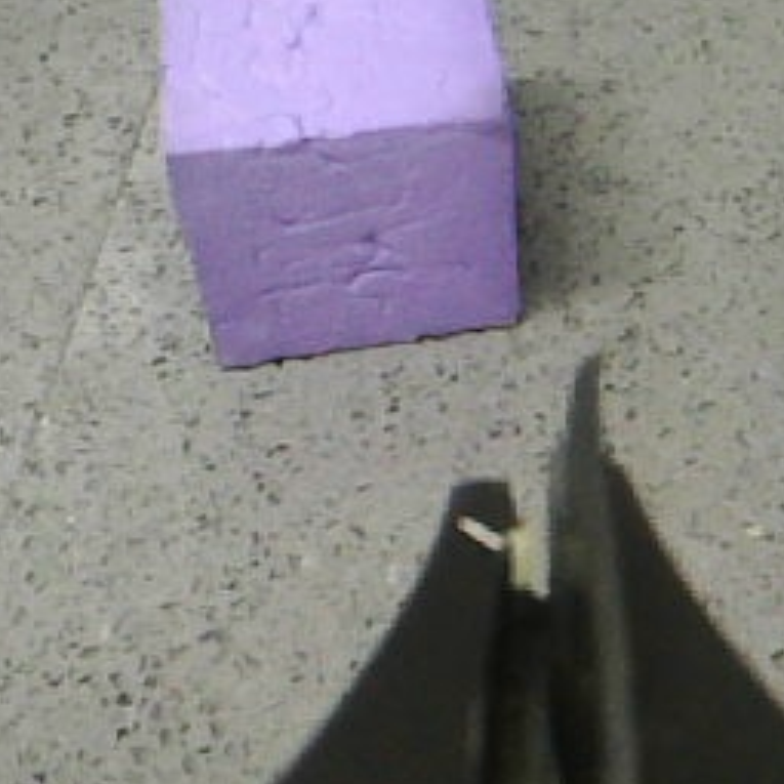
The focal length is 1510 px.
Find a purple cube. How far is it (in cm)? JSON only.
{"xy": [336, 118], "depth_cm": 25.4}
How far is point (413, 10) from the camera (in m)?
0.272
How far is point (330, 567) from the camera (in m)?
0.262
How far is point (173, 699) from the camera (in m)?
0.247
